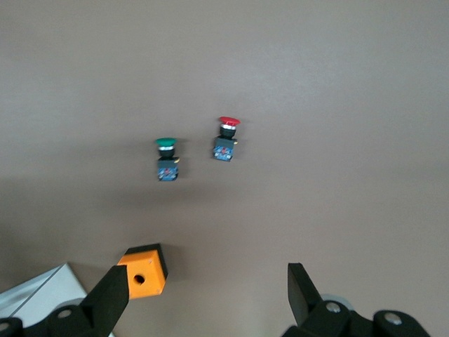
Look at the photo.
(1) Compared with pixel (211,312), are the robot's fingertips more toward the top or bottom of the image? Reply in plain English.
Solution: The robot's fingertips are nearer the top of the image than pixel (211,312).
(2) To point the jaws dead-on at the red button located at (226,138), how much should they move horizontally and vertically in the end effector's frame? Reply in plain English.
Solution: The alignment correction needed for the red button located at (226,138) in the gripper's frame is 14 millimeters to the right and 77 millimeters up.
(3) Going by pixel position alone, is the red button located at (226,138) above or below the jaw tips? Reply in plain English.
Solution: In the image, the red button located at (226,138) is above the jaw tips.
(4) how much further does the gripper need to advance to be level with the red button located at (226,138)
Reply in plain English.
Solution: The approach depth from the fingertips to the red button located at (226,138) is about 357 millimeters.
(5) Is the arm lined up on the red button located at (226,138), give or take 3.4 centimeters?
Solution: no
